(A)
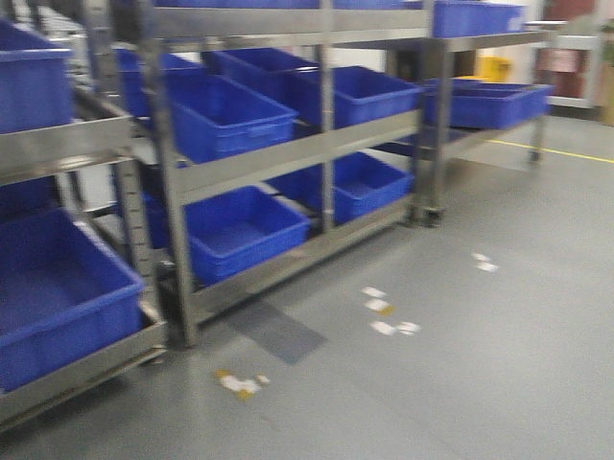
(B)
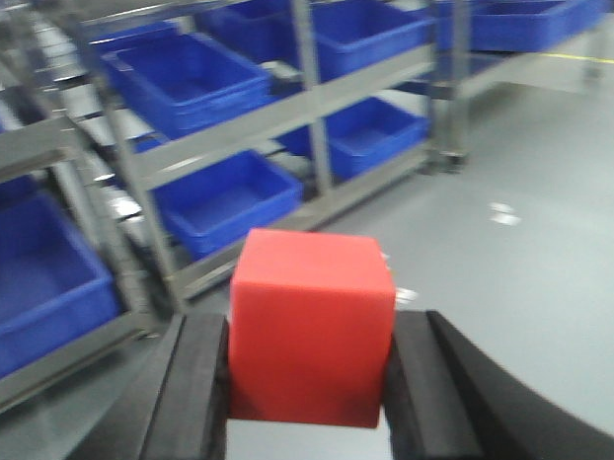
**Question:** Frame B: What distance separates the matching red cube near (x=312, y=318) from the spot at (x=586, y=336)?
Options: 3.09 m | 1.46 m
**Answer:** 1.46 m

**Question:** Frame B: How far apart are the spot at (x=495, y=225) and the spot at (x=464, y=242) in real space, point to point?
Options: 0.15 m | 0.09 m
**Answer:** 0.15 m

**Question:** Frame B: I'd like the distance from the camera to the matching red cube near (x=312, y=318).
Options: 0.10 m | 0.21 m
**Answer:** 0.10 m

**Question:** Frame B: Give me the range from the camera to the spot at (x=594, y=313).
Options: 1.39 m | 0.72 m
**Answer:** 1.39 m

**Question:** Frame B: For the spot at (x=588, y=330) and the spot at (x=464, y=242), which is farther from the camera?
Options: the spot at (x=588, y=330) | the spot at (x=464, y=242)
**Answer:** the spot at (x=464, y=242)

